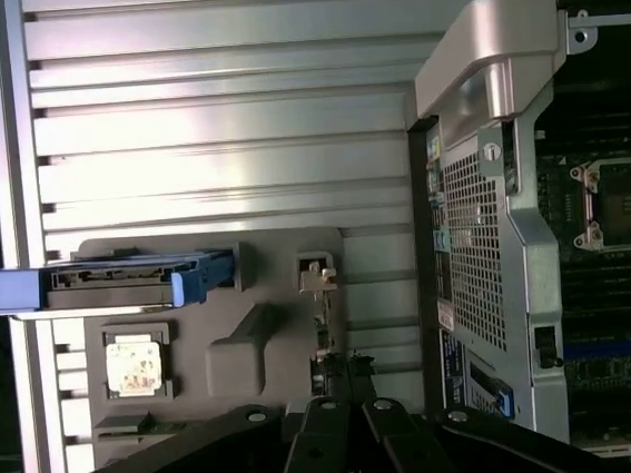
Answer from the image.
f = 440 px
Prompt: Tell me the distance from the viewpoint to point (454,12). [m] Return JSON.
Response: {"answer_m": 0.36}

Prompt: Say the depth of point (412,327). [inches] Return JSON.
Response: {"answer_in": 15}

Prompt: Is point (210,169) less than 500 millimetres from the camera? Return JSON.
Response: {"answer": true}

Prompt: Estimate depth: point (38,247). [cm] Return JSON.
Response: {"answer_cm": 38}

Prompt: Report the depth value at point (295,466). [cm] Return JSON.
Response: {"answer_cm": 8}

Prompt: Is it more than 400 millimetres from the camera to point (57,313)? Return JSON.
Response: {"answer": false}

